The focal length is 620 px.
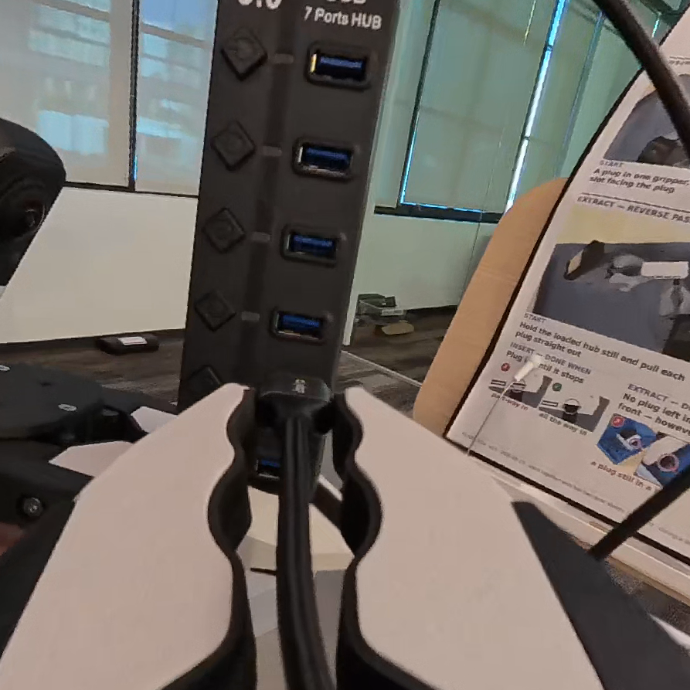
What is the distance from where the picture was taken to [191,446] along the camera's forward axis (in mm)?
105

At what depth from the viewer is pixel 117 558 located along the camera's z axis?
0.079 metres

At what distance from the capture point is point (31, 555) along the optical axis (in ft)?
0.259

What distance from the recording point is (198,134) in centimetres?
333.7

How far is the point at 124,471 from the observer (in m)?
0.097

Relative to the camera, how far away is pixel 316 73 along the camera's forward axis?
0.554 ft

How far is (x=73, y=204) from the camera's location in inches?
113.15

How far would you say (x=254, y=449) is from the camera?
0.413ft

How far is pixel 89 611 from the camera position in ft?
0.231
